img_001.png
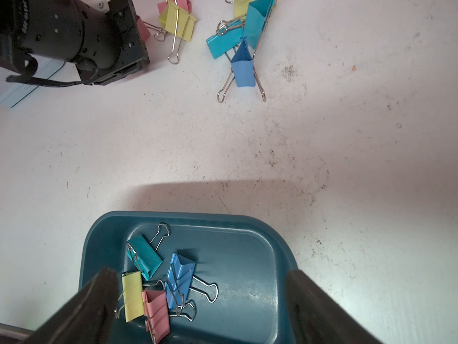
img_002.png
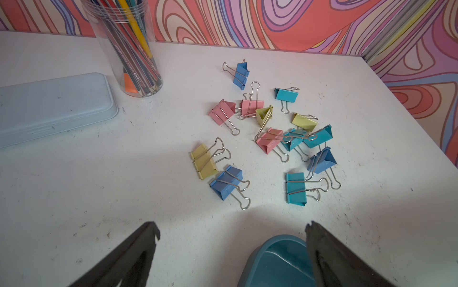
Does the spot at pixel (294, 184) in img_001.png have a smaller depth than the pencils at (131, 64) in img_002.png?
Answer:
yes
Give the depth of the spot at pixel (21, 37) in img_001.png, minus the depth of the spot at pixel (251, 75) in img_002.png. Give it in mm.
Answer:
-292
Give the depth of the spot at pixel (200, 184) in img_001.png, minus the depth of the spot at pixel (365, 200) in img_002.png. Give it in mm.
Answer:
-55
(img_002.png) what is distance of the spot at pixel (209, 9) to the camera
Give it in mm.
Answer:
421
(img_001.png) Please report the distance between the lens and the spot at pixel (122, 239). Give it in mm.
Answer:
273
